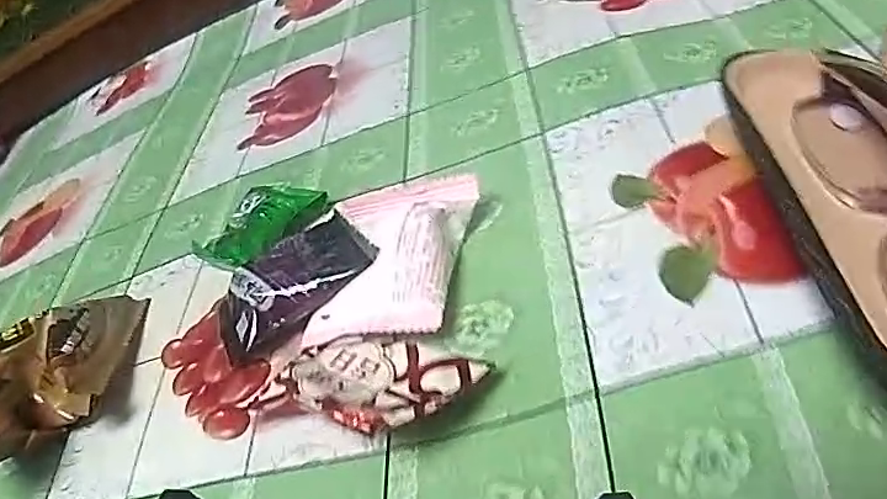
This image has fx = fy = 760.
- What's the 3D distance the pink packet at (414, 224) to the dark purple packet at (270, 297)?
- I get 2.2 inches.
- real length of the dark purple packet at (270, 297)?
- 2.4 inches, roughly.
